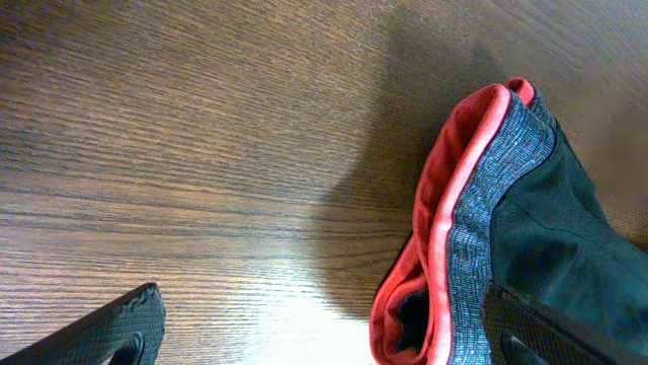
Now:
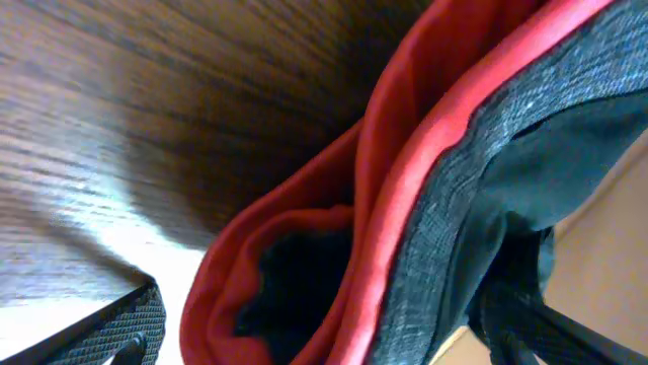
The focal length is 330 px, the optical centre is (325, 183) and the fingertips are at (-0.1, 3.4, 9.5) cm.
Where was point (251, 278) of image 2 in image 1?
[396, 324]
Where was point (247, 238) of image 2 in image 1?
[387, 305]
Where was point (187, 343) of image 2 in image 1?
[377, 360]
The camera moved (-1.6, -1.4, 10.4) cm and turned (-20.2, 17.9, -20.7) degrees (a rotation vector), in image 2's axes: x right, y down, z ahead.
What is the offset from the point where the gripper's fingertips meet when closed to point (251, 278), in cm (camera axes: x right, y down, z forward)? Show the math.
Same point in image 1: (396, 324)
Lens distortion: small
Without the rotation = (396, 324) rotated by (20.2, -17.9, 20.7) degrees = (261, 198)
Parallax in y = 198 - 278 = -80 px
Pixels from centre = 198 - 183 = 15 px
Depth = (focal length * move down - pixels from centre * move ahead) / parallax = (330 * (-1.4) - 15 * 10.4) / (-80) = (-462 - 156) / (-80) = -618 / (-80) = 7.7 cm
Right of the camera = (x - centre x) * depth / focal length = (251 - 325) * 7.7 / 330 = -1.7 cm
Down from the camera = (y - centre y) * depth / focal length = (278 - 183) * 7.7 / 330 = 2.2 cm
From the fingertips = (right, down, depth) - fingertips = (-1.7, 2.2, 7.7) - (-0.1, 3.4, 9.5) = (-1.6, -1.2, -1.8) cm
Between the fingers? maybe
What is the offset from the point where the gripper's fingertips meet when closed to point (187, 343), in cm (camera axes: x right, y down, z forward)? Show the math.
Same point in image 1: (377, 360)
Lens distortion: small
Without the rotation = (377, 360) rotated by (20.2, -17.9, 20.7) degrees = (234, 222)
Parallax in y = 222 - 343 = -121 px
Pixels from centre = 222 - 183 = 39 px
Depth = (focal length * move down - pixels from centre * move ahead) / parallax = (330 * (-1.4) - 39 * 10.4) / (-121) = (-462 - 405.6) / (-121) = -867.6 / (-121) = 7.2 cm
Right of the camera = (x - centre x) * depth / focal length = (187 - 325) * 7.2 / 330 = -3.0 cm
Down from the camera = (y - centre y) * depth / focal length = (343 - 183) * 7.2 / 330 = 3.5 cm
From the fingertips = (right, down, depth) - fingertips = (-3.0, 3.5, 7.2) - (-0.1, 3.4, 9.5) = (-2.9, 0.1, -2.3) cm
Between the fingers? maybe
